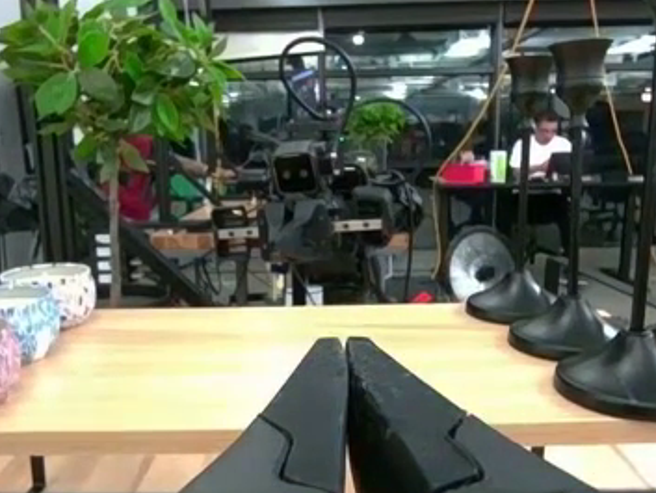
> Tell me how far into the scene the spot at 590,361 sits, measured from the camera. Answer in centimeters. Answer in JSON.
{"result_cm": 28.6}
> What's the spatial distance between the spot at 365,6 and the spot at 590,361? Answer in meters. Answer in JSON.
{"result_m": 3.916}
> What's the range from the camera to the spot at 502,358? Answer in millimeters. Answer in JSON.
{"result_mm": 333}
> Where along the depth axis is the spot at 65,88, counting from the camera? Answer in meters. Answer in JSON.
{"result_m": 0.569}
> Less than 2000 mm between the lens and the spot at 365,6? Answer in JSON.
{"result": false}
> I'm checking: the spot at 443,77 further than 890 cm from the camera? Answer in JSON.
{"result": false}
